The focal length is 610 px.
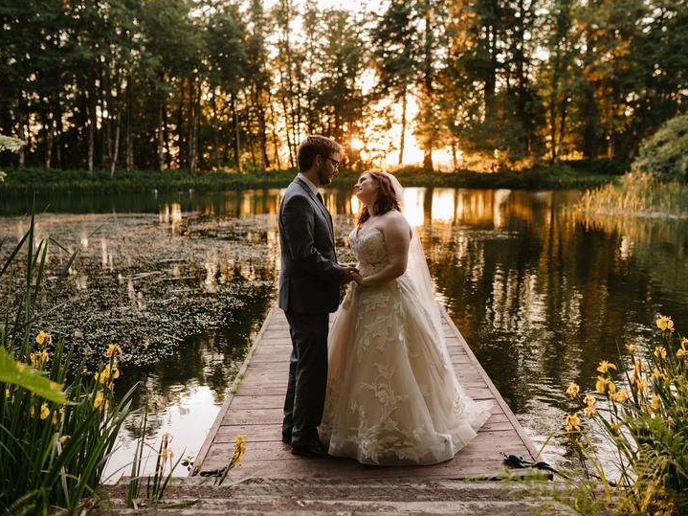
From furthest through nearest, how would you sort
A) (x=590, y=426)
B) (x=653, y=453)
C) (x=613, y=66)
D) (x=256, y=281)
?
(x=613, y=66)
(x=256, y=281)
(x=590, y=426)
(x=653, y=453)

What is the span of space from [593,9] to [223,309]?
35702mm

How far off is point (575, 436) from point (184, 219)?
16.6m

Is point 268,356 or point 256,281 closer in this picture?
point 268,356

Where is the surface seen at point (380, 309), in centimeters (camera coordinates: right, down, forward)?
(21, 30, 360)

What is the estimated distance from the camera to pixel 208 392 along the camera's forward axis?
18.7 feet

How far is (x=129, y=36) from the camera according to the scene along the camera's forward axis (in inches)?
1255

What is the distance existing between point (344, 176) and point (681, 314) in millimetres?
33785

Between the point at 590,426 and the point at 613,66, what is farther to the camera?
the point at 613,66

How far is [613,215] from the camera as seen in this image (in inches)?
760

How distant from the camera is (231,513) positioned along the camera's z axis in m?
2.34

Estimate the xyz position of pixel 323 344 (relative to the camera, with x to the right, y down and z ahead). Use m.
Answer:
(-0.12, 0.50, 3.57)

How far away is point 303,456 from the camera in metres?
3.55

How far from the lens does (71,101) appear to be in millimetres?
34772

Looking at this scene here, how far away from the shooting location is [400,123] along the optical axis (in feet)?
144

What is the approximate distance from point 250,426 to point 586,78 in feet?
129

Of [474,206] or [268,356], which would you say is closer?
[268,356]

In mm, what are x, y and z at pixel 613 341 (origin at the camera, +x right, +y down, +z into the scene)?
(3089, 953, 6914)

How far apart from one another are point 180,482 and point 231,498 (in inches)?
17.3

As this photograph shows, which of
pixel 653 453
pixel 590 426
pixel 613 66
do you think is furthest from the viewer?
pixel 613 66

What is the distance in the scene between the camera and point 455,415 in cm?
370

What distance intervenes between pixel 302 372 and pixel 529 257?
9.75 m

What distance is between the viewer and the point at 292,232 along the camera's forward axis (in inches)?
134
